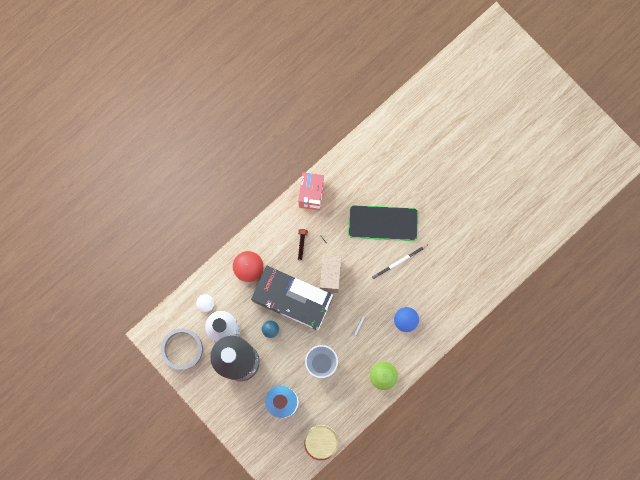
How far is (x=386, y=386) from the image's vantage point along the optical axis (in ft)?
8.21

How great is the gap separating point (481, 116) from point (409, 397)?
3.161ft

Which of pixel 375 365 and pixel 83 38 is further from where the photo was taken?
pixel 83 38

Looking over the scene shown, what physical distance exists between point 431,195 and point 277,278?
409 millimetres

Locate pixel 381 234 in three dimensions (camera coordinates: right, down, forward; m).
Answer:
(0.141, -0.013, 2.594)

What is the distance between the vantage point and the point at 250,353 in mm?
2324

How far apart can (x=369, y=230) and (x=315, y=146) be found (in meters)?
0.82

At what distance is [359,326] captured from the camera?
2563 mm

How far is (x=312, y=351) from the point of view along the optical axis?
8.123 ft

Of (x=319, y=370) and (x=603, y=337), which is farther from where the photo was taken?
(x=603, y=337)

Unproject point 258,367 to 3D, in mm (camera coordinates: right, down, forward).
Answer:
(-139, 287, 2553)

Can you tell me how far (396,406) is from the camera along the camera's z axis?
127.75 inches

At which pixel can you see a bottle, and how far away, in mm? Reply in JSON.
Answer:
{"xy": [234, 358], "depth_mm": 2253}

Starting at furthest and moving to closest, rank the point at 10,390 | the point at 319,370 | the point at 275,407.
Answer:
1. the point at 10,390
2. the point at 319,370
3. the point at 275,407

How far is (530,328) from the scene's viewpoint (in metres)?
3.28

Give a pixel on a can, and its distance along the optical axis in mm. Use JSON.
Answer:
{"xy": [321, 442], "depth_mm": 2425}

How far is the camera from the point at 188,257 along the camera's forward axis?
3.31 m

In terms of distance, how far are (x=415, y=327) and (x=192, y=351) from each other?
19.94 inches

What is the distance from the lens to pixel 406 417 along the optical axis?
3240 mm
